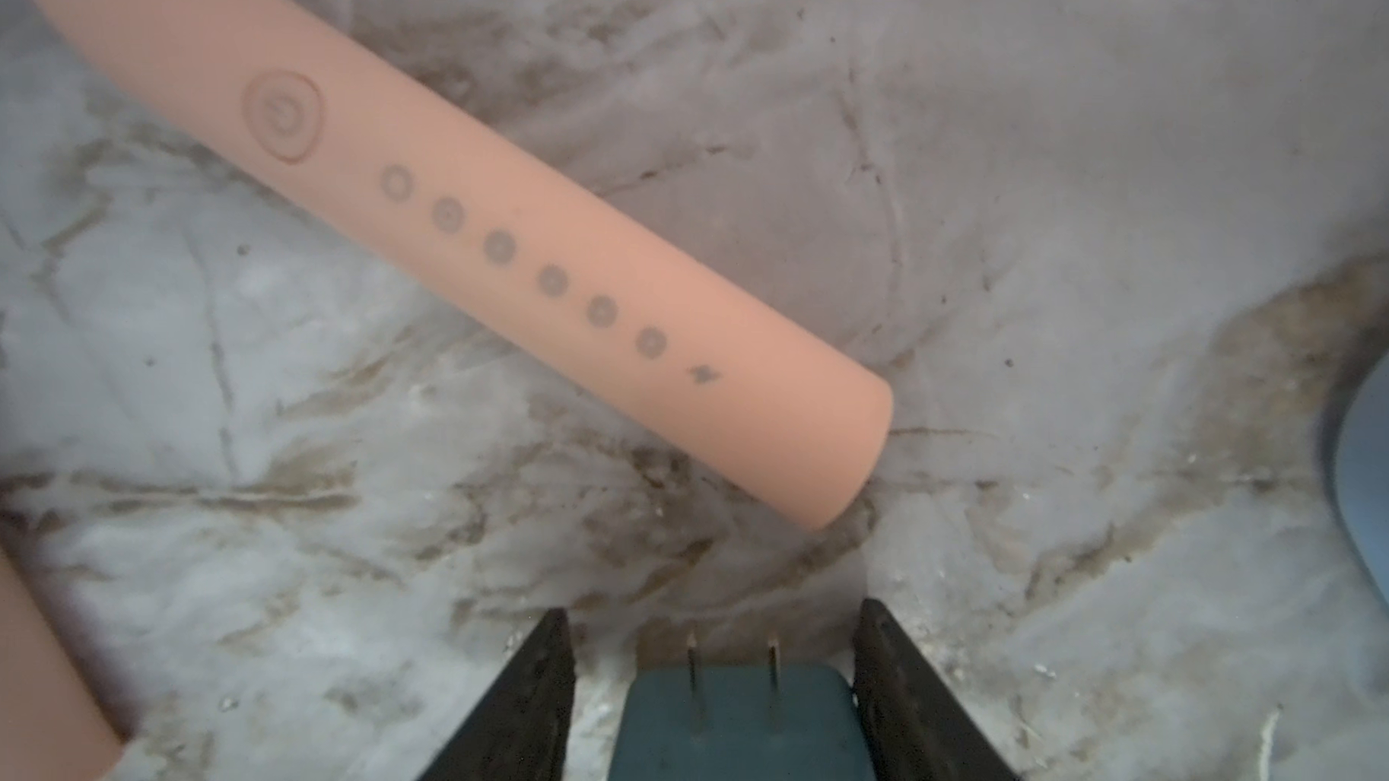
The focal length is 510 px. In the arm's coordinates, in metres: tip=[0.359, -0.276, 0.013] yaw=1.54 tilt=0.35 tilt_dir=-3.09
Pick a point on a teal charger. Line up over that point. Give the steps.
Teal charger: pixel (735, 722)
Spot straight below the gripper: (706, 633)
Gap right in the picture ≈ 0.005 m
Gap up in the picture ≈ -0.005 m
Picture right, in the arm's axes = (cos(yaw), sin(yaw)) = (cos(1.54), sin(1.54)) = (0.031, 1.000)
Picture up, in the arm's axes = (-sin(yaw), cos(yaw)) = (-1.000, 0.031)
Move = gap right · picture right + gap up · picture up = 0.005 · (0.031, 1.000) + (-0.005) · (-1.000, 0.031) = (0.005, 0.005) m
Goal = tip + move = (0.359, -0.276) + (0.005, 0.005) = (0.364, -0.271) m
Distance to move = √(0.005² + 0.005²) = 0.007 m
Lined up to begin with (within 0.02 m)? 0.007 < 0.02, so yes
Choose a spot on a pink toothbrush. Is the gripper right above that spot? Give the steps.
Pink toothbrush: pixel (458, 224)
Spot straight below the gripper: (706, 633)
Gap right in the picture ≈ -0.032 m
Gap up in the picture ≈ 0.068 m
Picture right, in the arm's axes = (cos(yaw), sin(yaw)) = (cos(1.54), sin(1.54)) = (0.031, 1.000)
Picture up, in the arm's axes = (-sin(yaw), cos(yaw)) = (-1.000, 0.031)
Move = gap right · picture right + gap up · picture up = -0.032 · (0.031, 1.000) + 0.068 · (-1.000, 0.031) = (-0.069, -0.030) m
Goal = tip + move = (0.359, -0.276) + (-0.069, -0.030) = (0.290, -0.306) m
Distance to move = √((-0.069)² + (-0.030)²) = 0.075 m
Lined up (within 0.02 m)? 0.075 ≥ 0.02, so no
